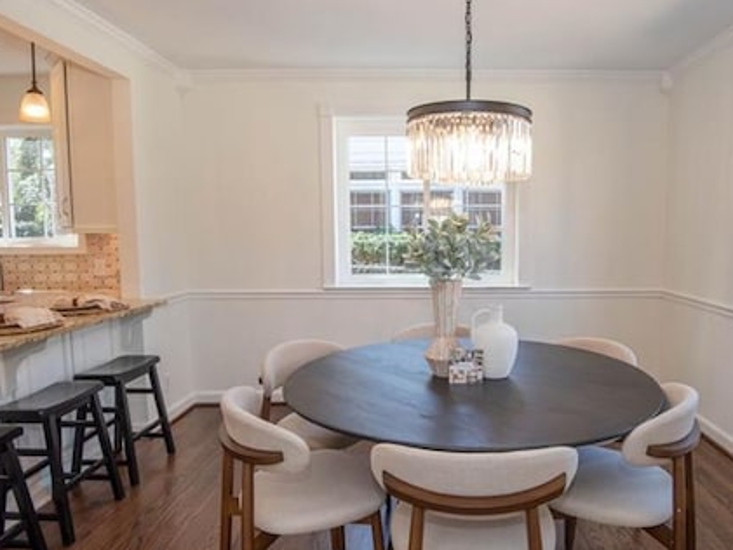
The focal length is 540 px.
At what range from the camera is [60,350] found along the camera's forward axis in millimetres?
3006

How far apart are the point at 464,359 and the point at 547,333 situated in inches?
80.6

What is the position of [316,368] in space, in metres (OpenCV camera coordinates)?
(-0.20, 0.39, 2.31)

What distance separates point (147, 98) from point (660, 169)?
11.6 ft

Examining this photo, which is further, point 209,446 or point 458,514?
point 209,446

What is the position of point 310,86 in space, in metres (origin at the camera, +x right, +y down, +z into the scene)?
(-0.38, -1.35, 3.92)

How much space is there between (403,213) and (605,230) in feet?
4.93

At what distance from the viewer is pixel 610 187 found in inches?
147

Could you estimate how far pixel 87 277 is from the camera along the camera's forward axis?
4.22m

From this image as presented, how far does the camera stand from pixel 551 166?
3770 mm

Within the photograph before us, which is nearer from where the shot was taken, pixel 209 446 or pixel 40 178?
pixel 209 446

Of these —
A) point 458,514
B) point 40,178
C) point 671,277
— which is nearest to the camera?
point 458,514

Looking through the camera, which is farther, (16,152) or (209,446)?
(16,152)

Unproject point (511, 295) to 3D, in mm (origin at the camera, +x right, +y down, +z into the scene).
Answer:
(1079, 148, 3888)

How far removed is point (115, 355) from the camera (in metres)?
3.43

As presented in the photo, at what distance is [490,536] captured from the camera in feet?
4.89

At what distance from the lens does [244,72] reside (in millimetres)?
3938

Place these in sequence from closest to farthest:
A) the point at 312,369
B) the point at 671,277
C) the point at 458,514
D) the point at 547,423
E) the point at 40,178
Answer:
the point at 458,514
the point at 547,423
the point at 312,369
the point at 671,277
the point at 40,178

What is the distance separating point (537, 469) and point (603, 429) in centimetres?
36

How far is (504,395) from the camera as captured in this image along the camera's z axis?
1.88 m

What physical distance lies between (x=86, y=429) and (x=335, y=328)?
164cm

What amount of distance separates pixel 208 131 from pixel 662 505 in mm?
3653

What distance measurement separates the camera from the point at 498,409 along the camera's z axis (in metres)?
1.74
